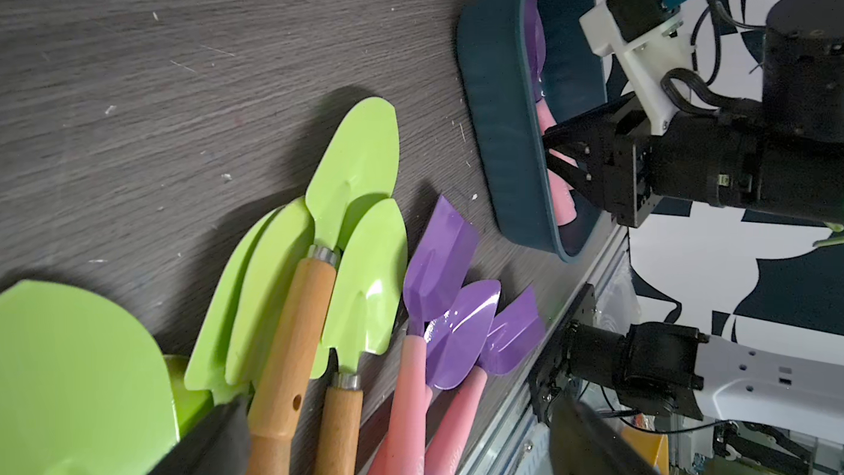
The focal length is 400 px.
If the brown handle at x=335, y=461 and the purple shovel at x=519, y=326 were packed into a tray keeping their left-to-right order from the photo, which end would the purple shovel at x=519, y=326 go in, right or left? right
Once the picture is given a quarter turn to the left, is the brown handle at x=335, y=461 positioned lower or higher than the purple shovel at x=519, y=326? lower
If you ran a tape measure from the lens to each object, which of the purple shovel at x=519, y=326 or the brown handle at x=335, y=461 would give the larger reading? the purple shovel
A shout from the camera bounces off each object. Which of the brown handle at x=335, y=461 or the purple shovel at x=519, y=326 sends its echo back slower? the purple shovel
